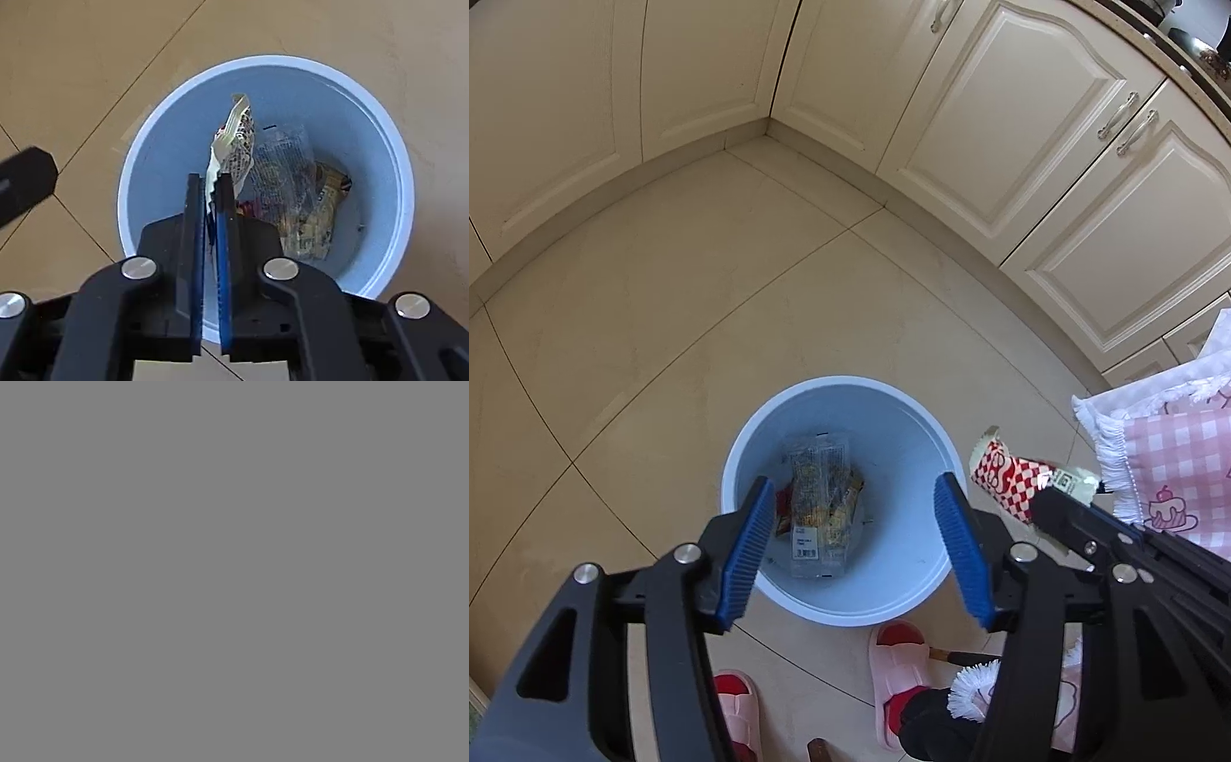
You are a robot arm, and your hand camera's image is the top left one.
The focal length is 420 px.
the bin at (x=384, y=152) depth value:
343 mm
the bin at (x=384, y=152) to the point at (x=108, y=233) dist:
455 mm
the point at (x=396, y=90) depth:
582 mm
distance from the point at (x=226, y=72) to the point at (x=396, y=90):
333 mm
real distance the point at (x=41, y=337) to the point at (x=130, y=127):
626 mm
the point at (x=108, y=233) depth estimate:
647 mm
